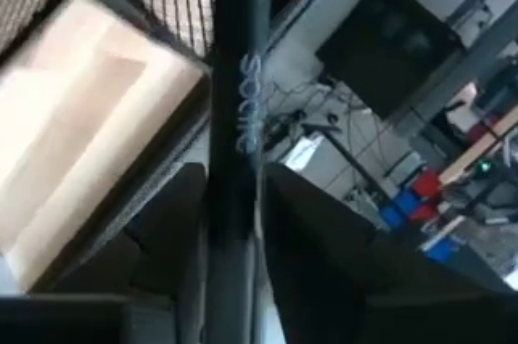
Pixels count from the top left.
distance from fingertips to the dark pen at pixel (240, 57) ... 1.3 inches.
